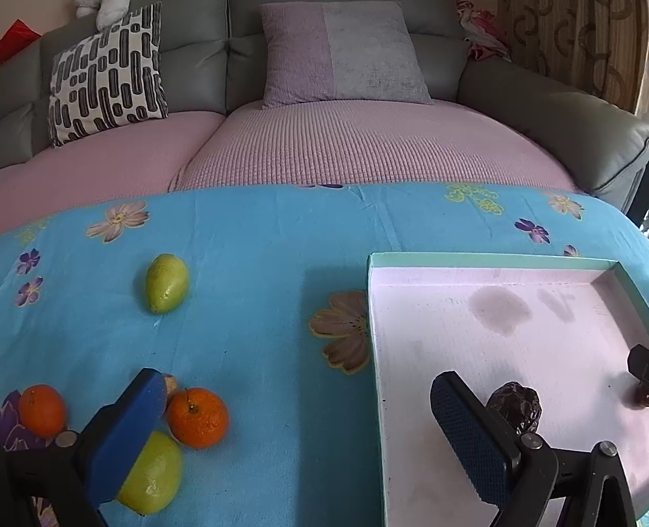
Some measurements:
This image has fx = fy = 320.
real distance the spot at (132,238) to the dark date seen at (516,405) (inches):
14.1
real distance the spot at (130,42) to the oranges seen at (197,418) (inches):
36.2
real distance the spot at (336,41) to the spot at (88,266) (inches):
27.2
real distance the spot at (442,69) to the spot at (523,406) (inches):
37.7
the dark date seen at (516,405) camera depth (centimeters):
13.6
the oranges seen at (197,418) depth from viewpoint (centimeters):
14.1
